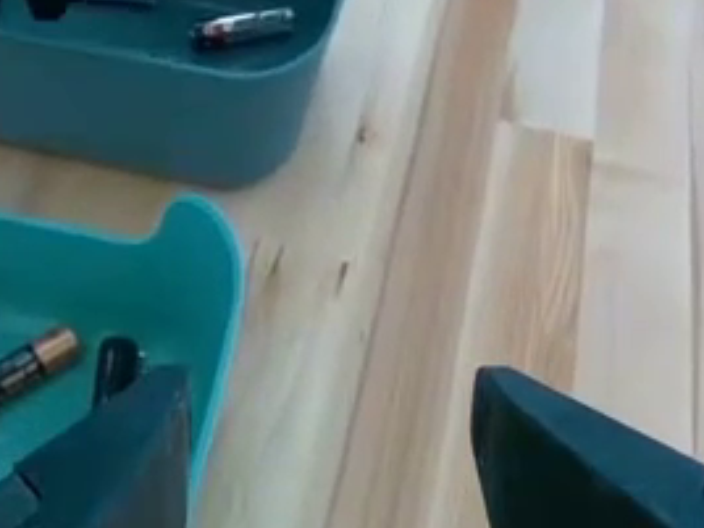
point <571, 116> distance from viewpoint: 41 cm
distance from point <571, 116> to point <652, 458>: 35 cm
point <597, 208> depth (from camera): 38 cm
distance from camera to point <652, 458>: 8 cm
depth to point <621, 411>: 32 cm
depth to point <224, 476>: 29 cm
point <639, 350> range from camera: 34 cm
point <634, 471> depth value: 8 cm
